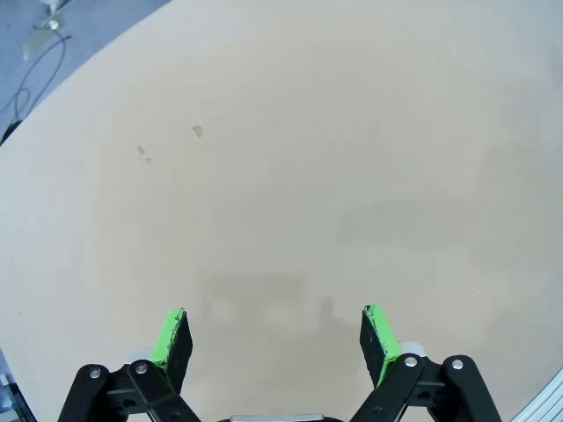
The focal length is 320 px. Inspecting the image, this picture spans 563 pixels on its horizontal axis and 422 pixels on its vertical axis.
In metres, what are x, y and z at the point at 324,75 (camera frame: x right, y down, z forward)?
(0.034, -0.142, 0.272)

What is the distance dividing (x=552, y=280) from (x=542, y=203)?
0.07 meters

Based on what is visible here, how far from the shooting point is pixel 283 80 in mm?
276

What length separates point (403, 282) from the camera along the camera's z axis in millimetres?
245

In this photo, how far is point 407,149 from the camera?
256 mm

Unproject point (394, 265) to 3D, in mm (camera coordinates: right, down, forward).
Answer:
(87, 31, 248)

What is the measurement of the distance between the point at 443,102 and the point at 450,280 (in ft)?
0.53

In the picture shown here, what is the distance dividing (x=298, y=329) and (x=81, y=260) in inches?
8.94

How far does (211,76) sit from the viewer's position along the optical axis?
0.28 meters

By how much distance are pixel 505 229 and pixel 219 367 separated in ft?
0.92

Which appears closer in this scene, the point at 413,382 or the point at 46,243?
the point at 413,382

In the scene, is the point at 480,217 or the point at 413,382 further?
the point at 480,217

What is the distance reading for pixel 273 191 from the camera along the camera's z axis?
26.6 cm

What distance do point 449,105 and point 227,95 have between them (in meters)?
0.21

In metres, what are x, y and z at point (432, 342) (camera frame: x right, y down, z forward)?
(0.121, 0.096, 0.235)

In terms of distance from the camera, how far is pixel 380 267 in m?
0.25

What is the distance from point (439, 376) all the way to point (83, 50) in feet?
6.23

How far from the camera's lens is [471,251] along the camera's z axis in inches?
9.44

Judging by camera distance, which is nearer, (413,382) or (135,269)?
(413,382)

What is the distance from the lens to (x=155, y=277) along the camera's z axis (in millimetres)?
268

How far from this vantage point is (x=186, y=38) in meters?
0.29
